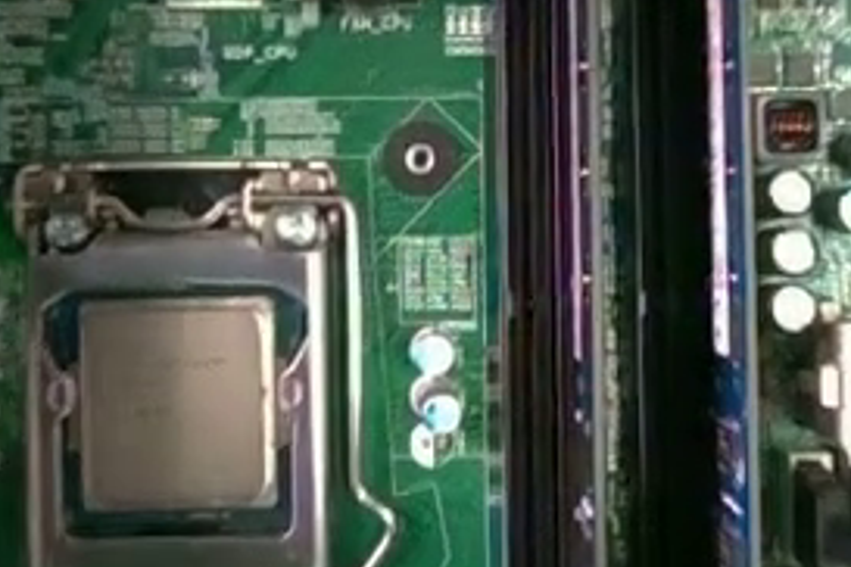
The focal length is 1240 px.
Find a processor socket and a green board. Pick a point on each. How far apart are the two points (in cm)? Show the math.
Processor socket: pixel (176, 375), depth ≈ 19.0 cm
Green board: pixel (45, 38), depth ≈ 19.7 cm
Offset in the image plane ≈ 5.8 cm
Depth offset = 19.7 - 19.0 = 0.7 cm
Total distance = √(offset in the image plane² + depth offset²) = √(5.8² + 0.7²) = 5.8 cm
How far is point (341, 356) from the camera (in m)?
0.195
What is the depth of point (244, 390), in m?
0.191
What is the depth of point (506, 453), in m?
0.197
